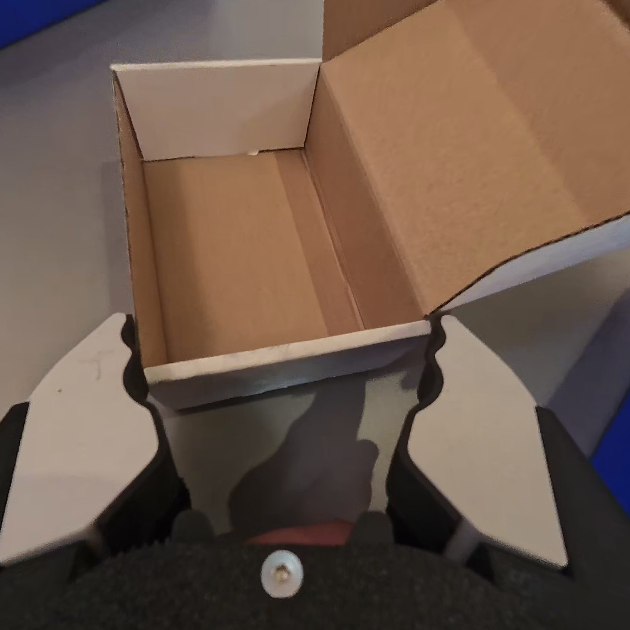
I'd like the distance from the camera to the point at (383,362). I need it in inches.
It's roughly 6.6 inches from the lens.
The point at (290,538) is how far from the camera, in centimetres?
13.6 centimetres, roughly.
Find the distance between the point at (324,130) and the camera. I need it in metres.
Estimated at 0.197 metres.
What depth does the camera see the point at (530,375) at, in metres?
Depth: 0.196 metres.
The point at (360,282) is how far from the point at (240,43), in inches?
That's roughly 9.0 inches.
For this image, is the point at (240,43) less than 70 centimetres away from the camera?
Yes
